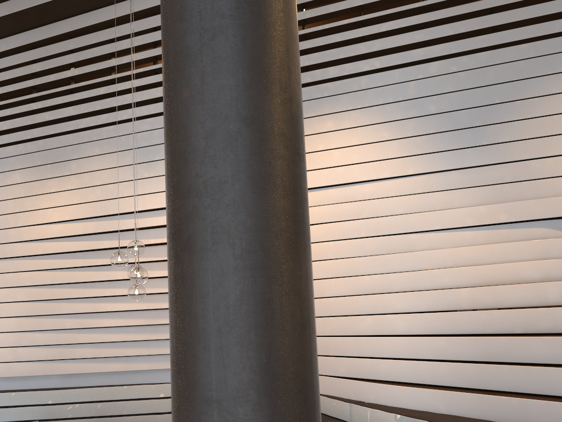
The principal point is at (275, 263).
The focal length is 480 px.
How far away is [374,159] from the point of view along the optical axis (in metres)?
4.59

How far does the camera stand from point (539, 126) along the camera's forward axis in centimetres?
417

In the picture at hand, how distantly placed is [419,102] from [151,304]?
361 cm

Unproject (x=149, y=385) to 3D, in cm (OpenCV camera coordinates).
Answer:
(-153, 148, 586)

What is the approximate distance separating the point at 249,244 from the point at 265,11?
0.58m

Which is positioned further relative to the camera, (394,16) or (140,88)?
(140,88)

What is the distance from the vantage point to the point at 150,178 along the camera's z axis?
17.5ft

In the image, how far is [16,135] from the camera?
6.01m

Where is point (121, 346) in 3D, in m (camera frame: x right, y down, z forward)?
(-1.85, 1.00, 5.81)

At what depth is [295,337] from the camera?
1123 mm

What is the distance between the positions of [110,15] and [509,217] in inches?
195

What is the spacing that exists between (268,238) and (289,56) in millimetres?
481

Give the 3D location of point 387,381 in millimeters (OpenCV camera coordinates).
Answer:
(927, 974, 4011)

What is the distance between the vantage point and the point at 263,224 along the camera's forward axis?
111 centimetres

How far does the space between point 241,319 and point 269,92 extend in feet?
1.79

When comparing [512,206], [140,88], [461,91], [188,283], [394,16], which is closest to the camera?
[188,283]

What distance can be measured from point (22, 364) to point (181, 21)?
5729 mm

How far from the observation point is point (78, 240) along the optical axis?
567cm

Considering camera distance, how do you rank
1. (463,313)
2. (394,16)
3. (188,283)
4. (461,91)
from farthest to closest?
(394,16) > (461,91) > (463,313) > (188,283)

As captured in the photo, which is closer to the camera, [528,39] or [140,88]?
[528,39]

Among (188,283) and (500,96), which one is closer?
(188,283)

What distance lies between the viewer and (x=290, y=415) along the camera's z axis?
1.09 meters

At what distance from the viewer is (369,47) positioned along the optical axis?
4.70 meters
